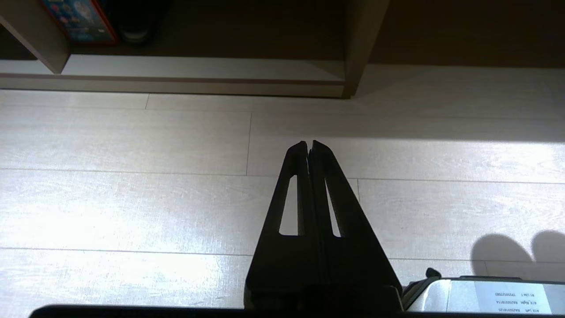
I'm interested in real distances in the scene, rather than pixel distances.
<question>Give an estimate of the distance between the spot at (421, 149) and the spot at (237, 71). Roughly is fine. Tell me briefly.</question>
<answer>Estimated: 21 in.</answer>
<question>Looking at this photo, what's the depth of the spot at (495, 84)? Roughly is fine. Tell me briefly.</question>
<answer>It's about 34 in away.</answer>
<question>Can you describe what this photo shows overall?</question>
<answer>A black two-fingered gripper points out over a pale floor made of long planks. Beyond it is the bottom of a light-coloured shelf unit with a few items in a dim compartment. Part of a silvery object with a printed label shows in the lower right corner.</answer>
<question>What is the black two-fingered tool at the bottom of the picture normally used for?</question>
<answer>Gripping and picking up objects</answer>
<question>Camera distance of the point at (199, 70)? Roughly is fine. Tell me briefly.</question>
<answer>31 in or so.</answer>
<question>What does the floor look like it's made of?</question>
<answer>Pale wood or wood-effect planks</answer>
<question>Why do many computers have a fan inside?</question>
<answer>The fan moves air over hot parts such as the processor to keep them from overheating.</answer>
